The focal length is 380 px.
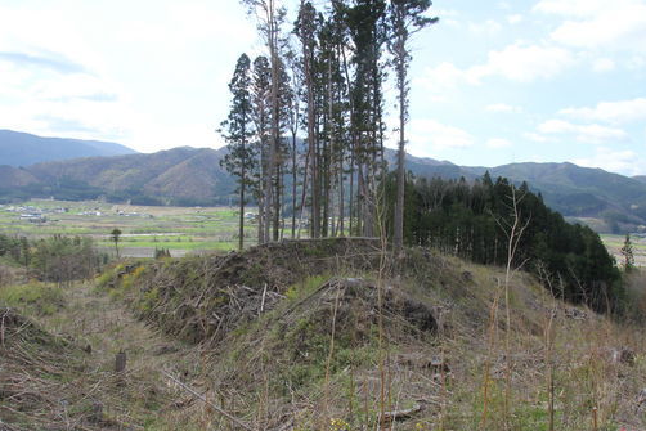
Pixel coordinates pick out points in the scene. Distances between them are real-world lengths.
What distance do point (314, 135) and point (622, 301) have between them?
59.7 feet

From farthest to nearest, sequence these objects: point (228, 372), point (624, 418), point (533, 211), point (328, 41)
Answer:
point (533, 211)
point (328, 41)
point (228, 372)
point (624, 418)

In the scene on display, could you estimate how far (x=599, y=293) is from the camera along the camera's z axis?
2018 centimetres

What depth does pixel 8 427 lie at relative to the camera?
3.69 m

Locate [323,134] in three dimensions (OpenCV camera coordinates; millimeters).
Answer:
(53, -4337, 20704)

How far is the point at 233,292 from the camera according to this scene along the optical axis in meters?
8.72

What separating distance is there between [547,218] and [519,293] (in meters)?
15.4

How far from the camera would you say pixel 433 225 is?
25739mm

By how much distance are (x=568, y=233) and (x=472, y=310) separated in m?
18.8

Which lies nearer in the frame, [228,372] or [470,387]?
[470,387]

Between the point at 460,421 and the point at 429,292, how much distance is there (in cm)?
640

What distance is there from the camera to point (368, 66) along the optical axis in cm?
1731

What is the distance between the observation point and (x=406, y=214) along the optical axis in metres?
24.6

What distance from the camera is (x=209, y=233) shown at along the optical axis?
211 feet

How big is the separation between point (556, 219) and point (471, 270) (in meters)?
12.5

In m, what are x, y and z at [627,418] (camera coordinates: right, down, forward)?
(2.53, 1.69, 3.11)

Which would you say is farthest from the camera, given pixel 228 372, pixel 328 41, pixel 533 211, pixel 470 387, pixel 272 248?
pixel 533 211

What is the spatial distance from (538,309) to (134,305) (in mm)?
12075

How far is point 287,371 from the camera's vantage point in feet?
16.6

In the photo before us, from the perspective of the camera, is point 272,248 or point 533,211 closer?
point 272,248

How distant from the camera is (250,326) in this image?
24.2ft

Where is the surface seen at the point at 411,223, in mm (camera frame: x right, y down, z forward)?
(5758, 509, 24929)

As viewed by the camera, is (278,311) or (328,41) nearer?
(278,311)
